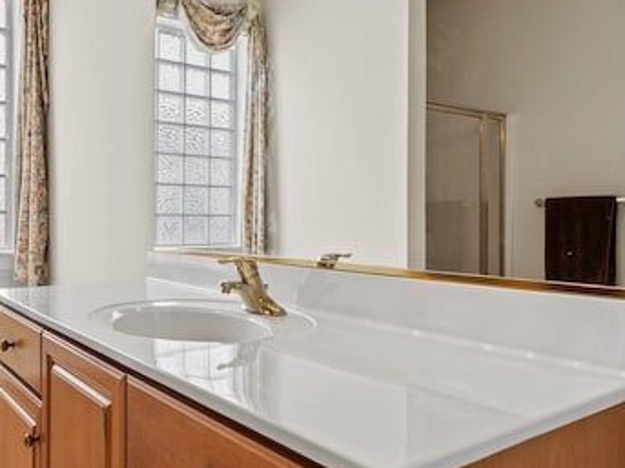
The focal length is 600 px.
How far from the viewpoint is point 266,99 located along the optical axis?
166 cm

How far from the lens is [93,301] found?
4.91ft

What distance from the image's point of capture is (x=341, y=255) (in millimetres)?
1380

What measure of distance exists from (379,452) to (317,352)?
454mm

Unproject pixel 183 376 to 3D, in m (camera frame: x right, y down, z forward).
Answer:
(-0.18, 0.20, 0.80)

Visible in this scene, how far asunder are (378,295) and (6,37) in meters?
2.94

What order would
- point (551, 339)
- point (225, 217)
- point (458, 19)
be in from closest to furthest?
point (551, 339), point (458, 19), point (225, 217)

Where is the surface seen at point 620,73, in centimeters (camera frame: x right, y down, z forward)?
(44, -23, 96)

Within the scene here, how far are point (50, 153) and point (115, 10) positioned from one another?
40.5 inches

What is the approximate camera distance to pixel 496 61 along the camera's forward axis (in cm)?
113

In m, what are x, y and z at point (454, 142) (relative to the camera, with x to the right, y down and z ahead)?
(0.26, -0.17, 1.18)

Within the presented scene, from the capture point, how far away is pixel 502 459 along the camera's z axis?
2.14 feet

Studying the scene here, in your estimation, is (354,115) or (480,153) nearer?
(480,153)

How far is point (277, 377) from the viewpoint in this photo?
0.82 meters

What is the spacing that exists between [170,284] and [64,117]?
143cm

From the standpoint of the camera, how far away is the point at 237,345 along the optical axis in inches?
41.0

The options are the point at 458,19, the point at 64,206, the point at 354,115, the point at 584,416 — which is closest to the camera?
the point at 584,416

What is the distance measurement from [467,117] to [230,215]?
79 centimetres

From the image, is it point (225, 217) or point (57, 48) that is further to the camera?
point (57, 48)

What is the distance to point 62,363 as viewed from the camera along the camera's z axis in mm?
1143

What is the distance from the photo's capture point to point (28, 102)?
301cm

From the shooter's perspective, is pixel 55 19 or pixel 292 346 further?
pixel 55 19

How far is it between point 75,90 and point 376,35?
6.23 ft
